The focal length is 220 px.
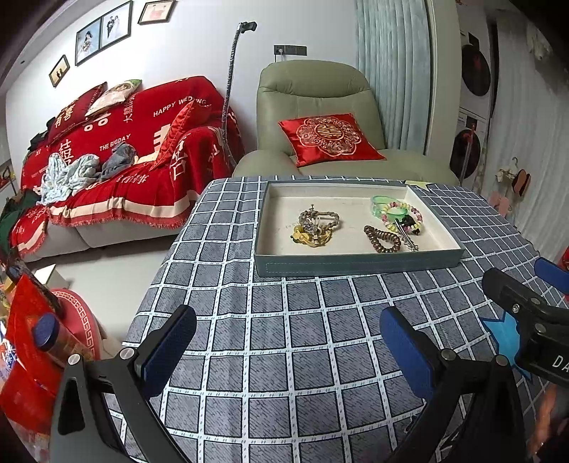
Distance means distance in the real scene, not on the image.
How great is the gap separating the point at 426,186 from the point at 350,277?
1.385 ft

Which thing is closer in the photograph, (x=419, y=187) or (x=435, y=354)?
(x=435, y=354)

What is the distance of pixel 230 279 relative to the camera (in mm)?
260

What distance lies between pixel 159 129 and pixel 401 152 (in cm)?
151.5

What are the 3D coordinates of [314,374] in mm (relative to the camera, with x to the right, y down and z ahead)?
(24, 115, 167)

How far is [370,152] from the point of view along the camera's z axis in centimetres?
91.1

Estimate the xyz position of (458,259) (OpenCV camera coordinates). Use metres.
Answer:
(0.249, 0.022, 0.247)

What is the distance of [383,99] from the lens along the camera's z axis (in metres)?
1.137

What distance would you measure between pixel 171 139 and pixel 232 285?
96.2cm

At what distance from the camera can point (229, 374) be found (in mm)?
168

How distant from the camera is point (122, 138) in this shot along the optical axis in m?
1.112

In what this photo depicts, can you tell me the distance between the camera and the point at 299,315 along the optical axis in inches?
8.61

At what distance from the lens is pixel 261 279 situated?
10.26 inches

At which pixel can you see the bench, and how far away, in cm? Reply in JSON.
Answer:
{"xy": [284, 391], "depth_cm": 15.6}

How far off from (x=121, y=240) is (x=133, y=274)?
20.4cm

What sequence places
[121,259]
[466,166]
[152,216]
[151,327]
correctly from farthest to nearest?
[466,166] > [121,259] > [152,216] > [151,327]

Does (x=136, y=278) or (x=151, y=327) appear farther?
(x=136, y=278)

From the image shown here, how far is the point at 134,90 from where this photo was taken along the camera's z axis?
1.080m
